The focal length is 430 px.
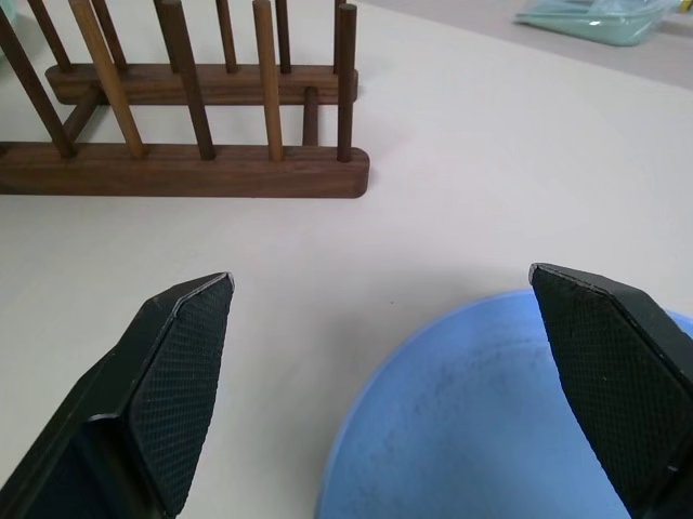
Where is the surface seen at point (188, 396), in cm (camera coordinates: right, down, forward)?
(-2.7, 2.4, 7.5)

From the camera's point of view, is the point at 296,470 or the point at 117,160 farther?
the point at 117,160

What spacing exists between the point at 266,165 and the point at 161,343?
167 mm

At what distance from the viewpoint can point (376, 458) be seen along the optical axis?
0.451 feet

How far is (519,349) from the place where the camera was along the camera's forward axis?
0.554 feet

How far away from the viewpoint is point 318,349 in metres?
0.177

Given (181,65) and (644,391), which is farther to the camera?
(181,65)

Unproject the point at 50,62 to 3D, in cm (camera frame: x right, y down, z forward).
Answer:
(-22.8, -15.5, 33.2)

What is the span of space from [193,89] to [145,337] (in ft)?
0.508

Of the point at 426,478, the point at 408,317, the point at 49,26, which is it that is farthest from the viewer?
the point at 49,26

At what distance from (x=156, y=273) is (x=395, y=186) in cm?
13.5

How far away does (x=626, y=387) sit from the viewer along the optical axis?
7.0 cm

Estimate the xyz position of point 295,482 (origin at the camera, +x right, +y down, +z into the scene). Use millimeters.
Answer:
(-16, 77, 146)

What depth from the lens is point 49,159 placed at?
0.223 meters

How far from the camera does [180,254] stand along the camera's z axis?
0.208 metres

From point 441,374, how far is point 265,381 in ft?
0.221

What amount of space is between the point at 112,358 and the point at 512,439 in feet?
0.462

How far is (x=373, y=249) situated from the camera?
21.2 cm

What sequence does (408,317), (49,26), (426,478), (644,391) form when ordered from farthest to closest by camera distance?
(49,26) > (408,317) > (426,478) > (644,391)

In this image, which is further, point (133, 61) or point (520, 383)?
point (133, 61)

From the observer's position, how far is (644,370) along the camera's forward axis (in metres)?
0.065

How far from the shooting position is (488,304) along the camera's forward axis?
163 millimetres
